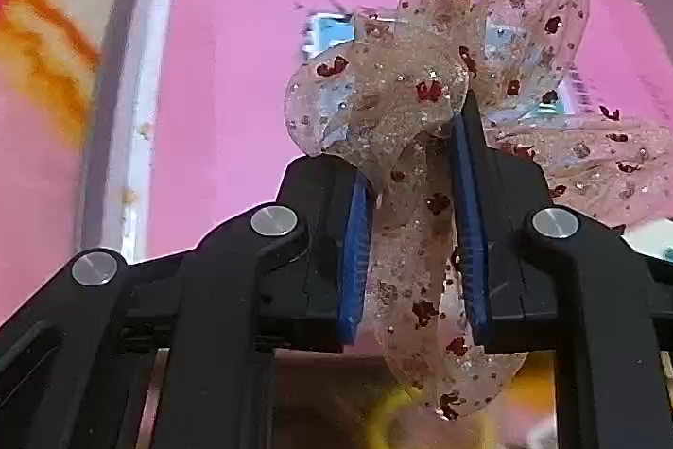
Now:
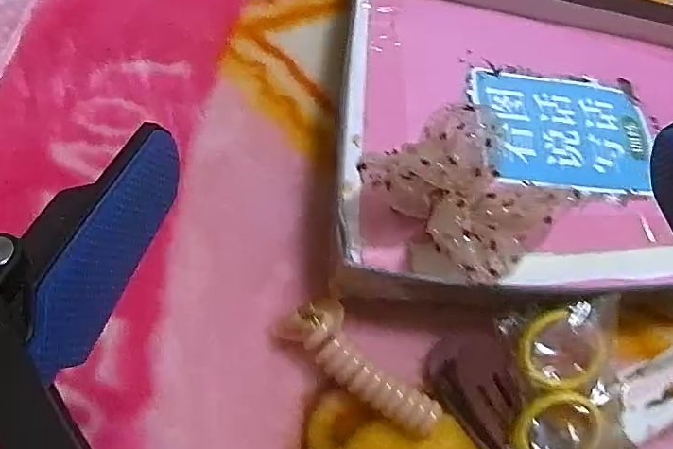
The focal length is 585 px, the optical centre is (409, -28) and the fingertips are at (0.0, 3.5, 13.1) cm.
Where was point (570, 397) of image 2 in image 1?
out of view
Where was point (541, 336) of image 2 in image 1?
[392, 424]
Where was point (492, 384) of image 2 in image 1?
out of view
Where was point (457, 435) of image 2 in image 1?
out of view
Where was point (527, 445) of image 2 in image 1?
out of view
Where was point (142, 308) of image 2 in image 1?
out of view
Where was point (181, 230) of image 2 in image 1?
out of view
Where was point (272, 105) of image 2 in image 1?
[45, 88]
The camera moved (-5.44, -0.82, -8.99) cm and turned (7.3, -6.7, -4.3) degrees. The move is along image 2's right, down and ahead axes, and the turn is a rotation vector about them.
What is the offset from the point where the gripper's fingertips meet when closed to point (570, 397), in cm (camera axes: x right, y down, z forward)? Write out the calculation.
Match in image 1: out of view, so can't triangulate
Depth by eye ≈ 18.3 cm
Right of the camera ≈ 6.5 cm
Down from the camera ≈ 17.1 cm
From the fingertips = (right, down, depth) - fingertips = (6.5, 17.1, 18.3) - (0.0, 3.5, 13.1) = (6.5, 13.6, 5.2) cm
Between the fingers? no
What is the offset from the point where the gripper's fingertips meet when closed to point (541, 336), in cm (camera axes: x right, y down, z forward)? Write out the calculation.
Match in image 1: (392, 424)
Lens distortion: too large to triangulate
Depth by eye ≈ 20.2 cm
Right of the camera ≈ 5.4 cm
Down from the camera ≈ 15.0 cm
From the fingertips = (right, down, depth) - fingertips = (5.4, 15.0, 20.2) - (0.0, 3.5, 13.1) = (5.4, 11.5, 7.1) cm
Between the fingers? no
